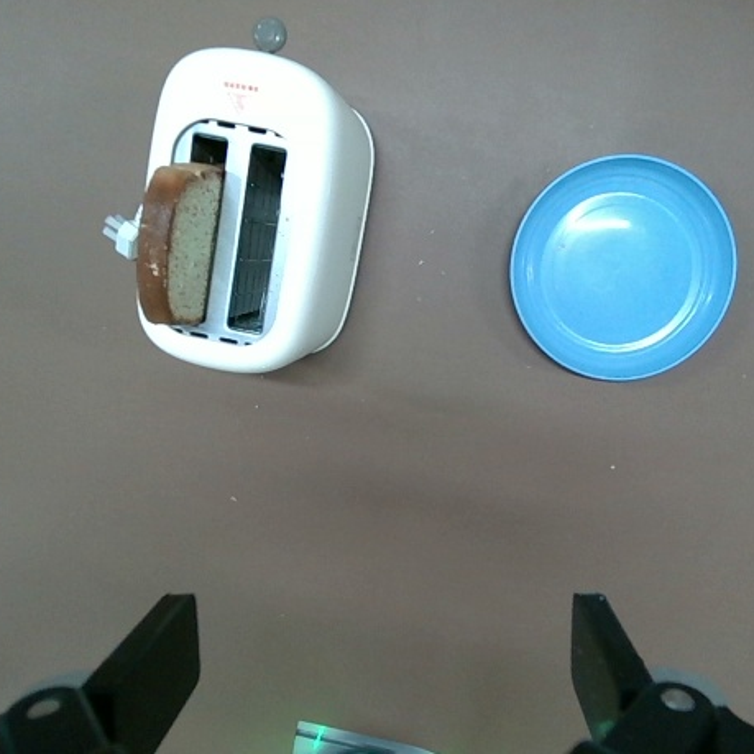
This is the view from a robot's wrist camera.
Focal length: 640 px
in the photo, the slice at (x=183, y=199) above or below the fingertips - Above.
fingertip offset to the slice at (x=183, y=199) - Left 0.138 m / up 0.144 m / forward 0.233 m.
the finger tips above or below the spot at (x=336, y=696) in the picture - Above.
